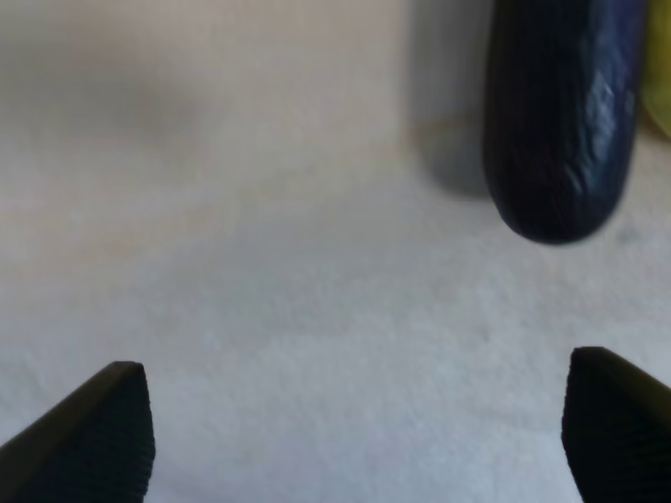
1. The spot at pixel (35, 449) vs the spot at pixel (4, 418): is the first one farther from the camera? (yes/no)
No.
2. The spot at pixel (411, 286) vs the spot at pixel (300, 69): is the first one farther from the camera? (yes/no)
Yes.
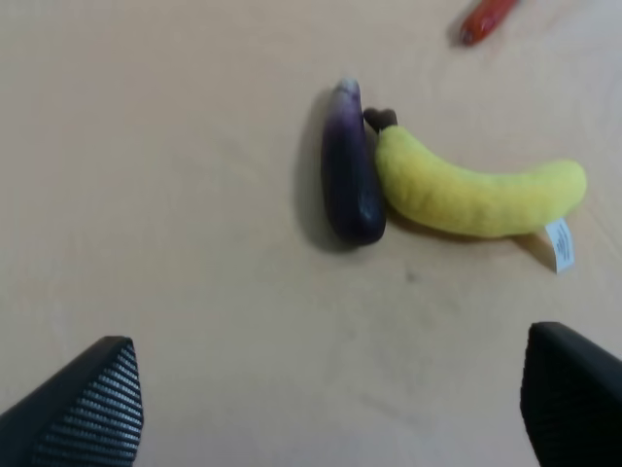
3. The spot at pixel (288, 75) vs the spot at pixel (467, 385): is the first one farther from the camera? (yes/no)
Yes.
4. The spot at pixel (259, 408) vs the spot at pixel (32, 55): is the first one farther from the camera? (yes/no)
No.
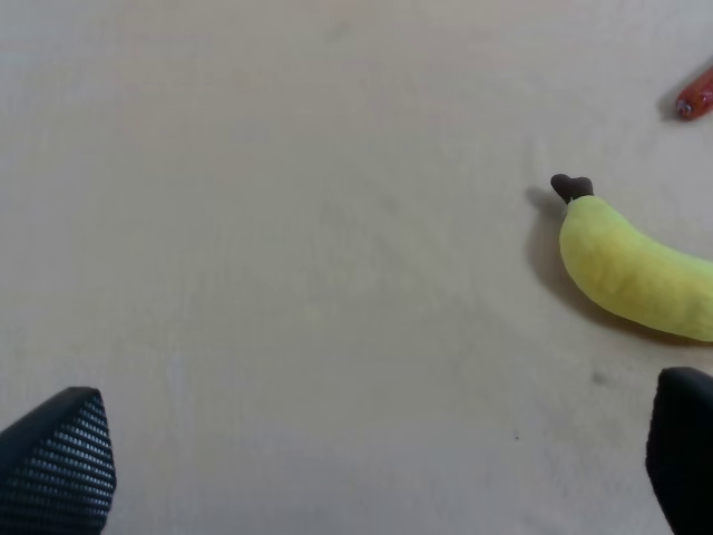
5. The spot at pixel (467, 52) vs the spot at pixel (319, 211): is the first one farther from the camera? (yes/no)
Yes.
